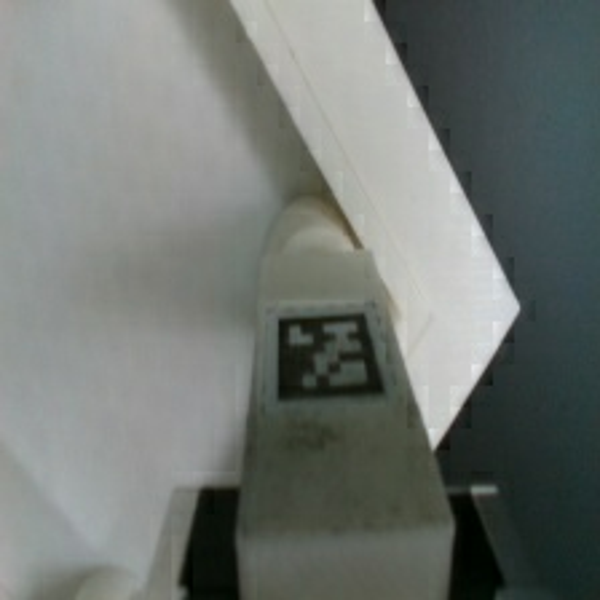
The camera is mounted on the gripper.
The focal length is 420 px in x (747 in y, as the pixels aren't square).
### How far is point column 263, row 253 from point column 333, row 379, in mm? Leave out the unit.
74

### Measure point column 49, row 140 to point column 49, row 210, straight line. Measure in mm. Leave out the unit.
13

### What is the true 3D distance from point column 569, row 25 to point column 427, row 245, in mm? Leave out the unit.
73

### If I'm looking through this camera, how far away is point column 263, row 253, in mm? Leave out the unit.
150

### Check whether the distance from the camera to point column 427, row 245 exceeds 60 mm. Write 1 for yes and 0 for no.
1

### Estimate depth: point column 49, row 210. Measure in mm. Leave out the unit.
144

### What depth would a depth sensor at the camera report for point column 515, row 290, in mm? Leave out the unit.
162

